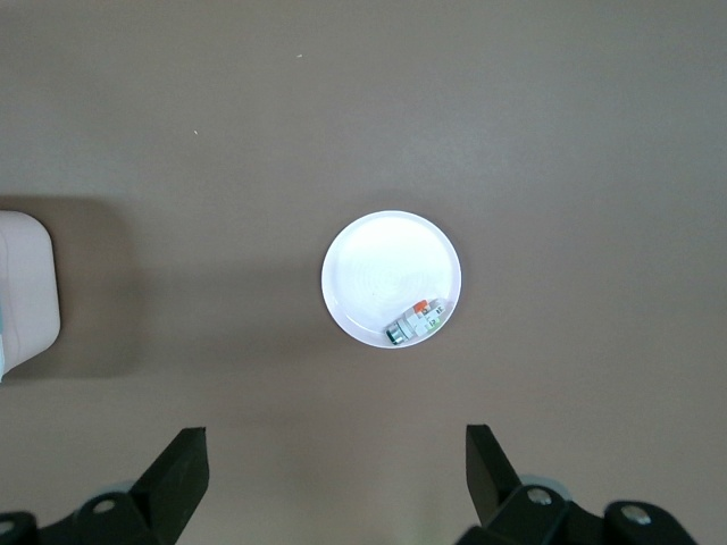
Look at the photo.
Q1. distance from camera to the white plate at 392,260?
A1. It's 23 in away.

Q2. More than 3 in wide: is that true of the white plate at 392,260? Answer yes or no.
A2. Yes.

